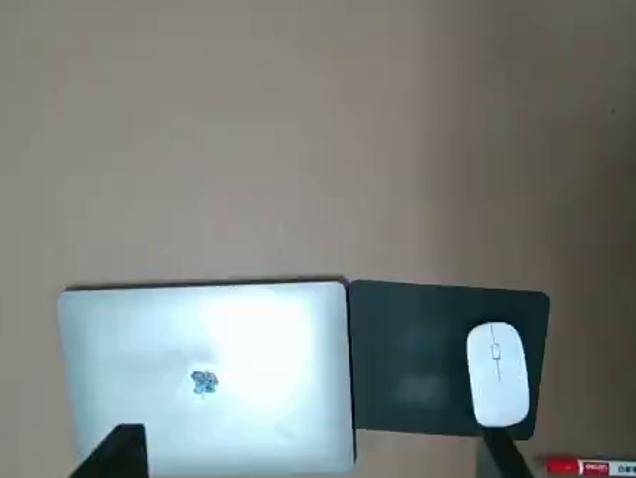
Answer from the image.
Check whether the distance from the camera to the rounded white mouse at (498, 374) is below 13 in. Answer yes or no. no
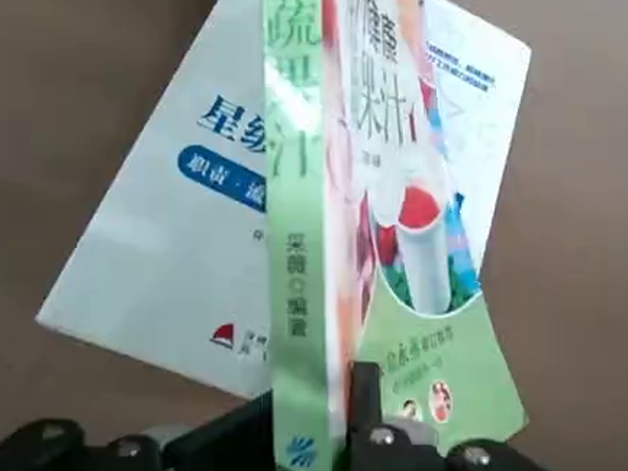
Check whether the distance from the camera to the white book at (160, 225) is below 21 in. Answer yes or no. yes
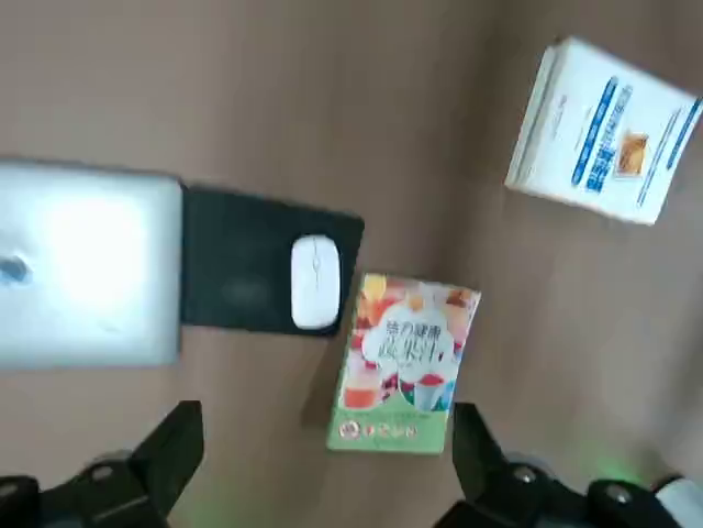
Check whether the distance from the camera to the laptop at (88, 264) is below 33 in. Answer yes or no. yes
